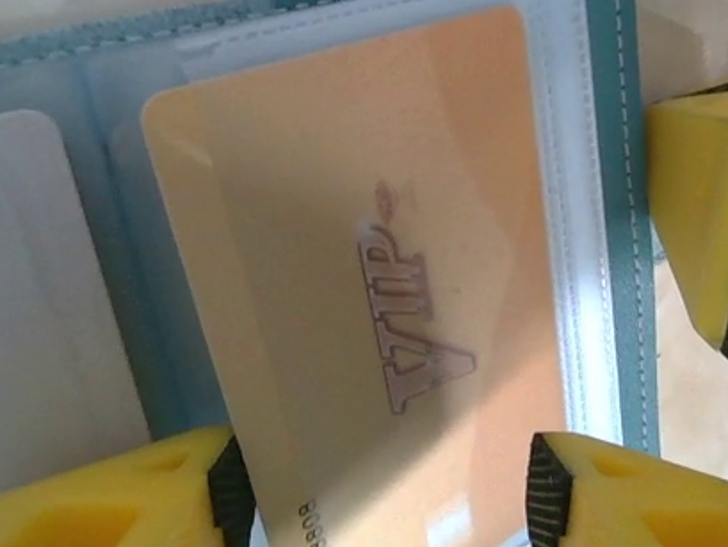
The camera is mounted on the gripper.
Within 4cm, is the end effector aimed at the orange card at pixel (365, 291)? Yes
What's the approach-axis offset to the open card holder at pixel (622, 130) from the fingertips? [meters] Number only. 0.039
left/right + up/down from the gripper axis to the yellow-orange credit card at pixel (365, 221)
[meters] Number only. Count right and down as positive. (-0.004, -0.031)
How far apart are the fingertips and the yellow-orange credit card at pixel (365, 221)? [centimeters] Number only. 3.3
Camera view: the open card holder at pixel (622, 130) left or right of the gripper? right
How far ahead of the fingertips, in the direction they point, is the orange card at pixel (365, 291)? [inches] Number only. 0.3
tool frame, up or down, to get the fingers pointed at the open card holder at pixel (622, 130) up
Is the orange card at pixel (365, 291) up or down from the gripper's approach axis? up
